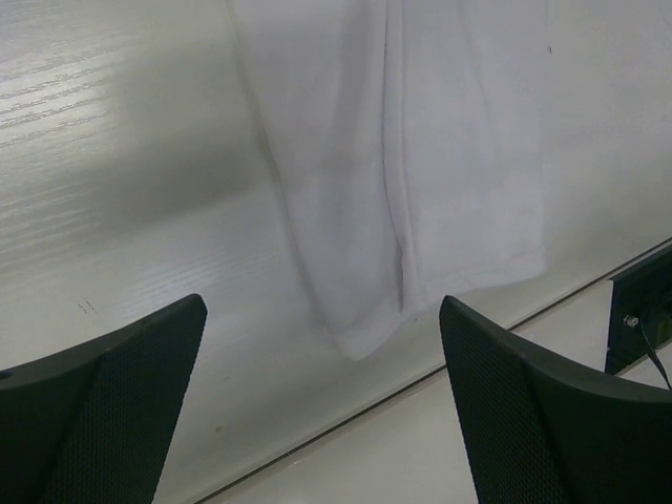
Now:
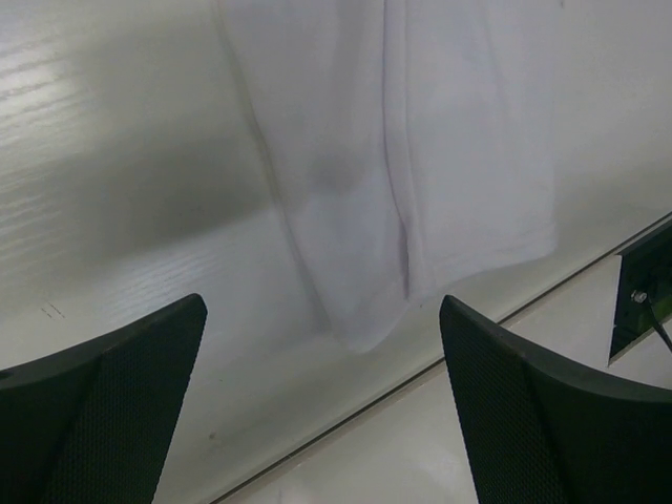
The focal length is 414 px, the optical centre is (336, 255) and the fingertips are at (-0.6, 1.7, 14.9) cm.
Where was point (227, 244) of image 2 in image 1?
[236, 253]
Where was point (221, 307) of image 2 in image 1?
[228, 311]
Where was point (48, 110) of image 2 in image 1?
[85, 126]
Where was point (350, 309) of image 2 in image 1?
[348, 318]
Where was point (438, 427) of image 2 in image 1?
[433, 435]
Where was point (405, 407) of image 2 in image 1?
[400, 414]
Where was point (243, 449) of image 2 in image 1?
[245, 444]
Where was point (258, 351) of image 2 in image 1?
[261, 353]
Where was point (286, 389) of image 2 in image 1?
[286, 389]
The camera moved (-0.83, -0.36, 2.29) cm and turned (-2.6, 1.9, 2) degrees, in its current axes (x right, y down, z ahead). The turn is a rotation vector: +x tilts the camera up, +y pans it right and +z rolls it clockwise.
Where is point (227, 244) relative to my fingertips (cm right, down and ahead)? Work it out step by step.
In image 1: (236, 253)
Lens distortion: small
Corrected for the turn = (236, 253) rotated by (2.6, -1.9, -2) degrees = (221, 238)
Disparity in x = 221 − 227 = -6 px, too small to triangulate
Depth ≈ 19.0 cm
Right of the camera = (x − centre x) × depth / focal length = (227 − 336) × 19.0 / 414 = -5.0 cm
Down from the camera = (y − centre y) × depth / focal length = (244 − 255) × 19.0 / 414 = -0.5 cm
From the fingertips = (right, down, depth) − fingertips = (-5.0, -0.5, 19.0) − (-0.6, 1.7, 14.9) = (-4.4, -2.2, 4.1) cm
Between the fingers? no
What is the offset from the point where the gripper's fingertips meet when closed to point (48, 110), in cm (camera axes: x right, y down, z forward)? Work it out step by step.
In image 1: (85, 126)
Lens distortion: small
Corrected for the turn = (85, 126) rotated by (2.6, -1.9, -2) degrees = (57, 112)
Disparity in x = 57 − 48 = 9 px, too small to triangulate
Depth ≈ 14.4 cm
Right of the camera = (x − centre x) × depth / focal length = (48 − 336) × 14.4 / 414 = -10.0 cm
Down from the camera = (y − centre y) × depth / focal length = (110 − 255) × 14.4 / 414 = -5.0 cm
From the fingertips = (right, down, depth) − fingertips = (-10.0, -5.0, 14.4) − (-0.6, 1.7, 14.9) = (-9.4, -6.7, -0.5) cm
Between the fingers? no
